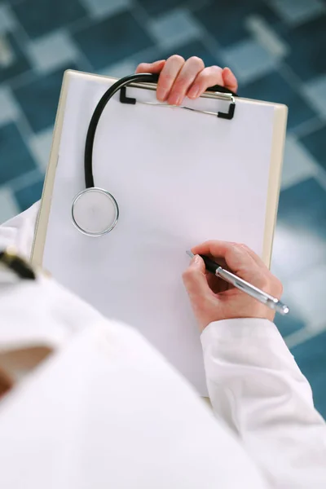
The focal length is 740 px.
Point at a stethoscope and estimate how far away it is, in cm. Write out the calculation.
Position in the image: (98, 199)
Opposite edges: (75, 225), (156, 75)
Apparent span = sqrt((156 - 75)**2 + (225 - 75)**2) = 170 px
Actual span ~ 16.4 cm
Depth = focal length * actual span / apparent span = 740 * 16.4 / 170 = 71.4 cm
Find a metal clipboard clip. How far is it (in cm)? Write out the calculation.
Position in the image: (206, 94)
Opposite edges: (120, 94), (235, 104)
Apparent span = sqrt((235 - 120)**2 + (104 - 94)**2) = 115 px
Actual span ~ 11.5 cm
Depth = focal length * actual span / apparent span = 740 * 11.5 / 115 = 74.0 cm
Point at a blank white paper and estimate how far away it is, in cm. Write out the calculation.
Position in the image: (158, 205)
Opposite edges: (153, 374), (187, 100)
Apparent span = sqrt((187 - 153)**2 + (374 - 100)**2) = 276 px
Actual span ~ 26.8 cm
Depth = focal length * actual span / apparent span = 740 * 26.8 / 276 = 71.9 cm
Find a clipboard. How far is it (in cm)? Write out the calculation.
Position in the image: (143, 90)
Opposite edges: (41, 204), (283, 148)
Apparent span = sqrt((283 - 41)**2 + (204 - 148)**2) = 248 px
Actual span ~ 24.6 cm
Depth = focal length * actual span / apparent span = 740 * 24.6 / 248 = 73.4 cm
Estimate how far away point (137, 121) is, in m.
0.73
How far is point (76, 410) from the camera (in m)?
0.44
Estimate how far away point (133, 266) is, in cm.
70.3
